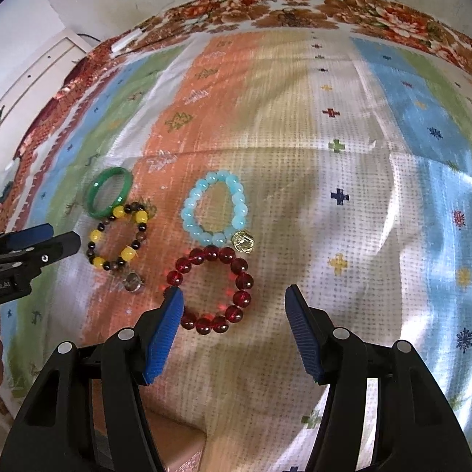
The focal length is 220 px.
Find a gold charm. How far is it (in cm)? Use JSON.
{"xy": [241, 240], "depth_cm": 18.0}
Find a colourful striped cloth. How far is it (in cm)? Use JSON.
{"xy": [382, 167], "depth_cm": 16.8}
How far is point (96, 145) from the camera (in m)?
0.294
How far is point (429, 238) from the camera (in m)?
0.139
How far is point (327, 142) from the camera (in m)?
0.193
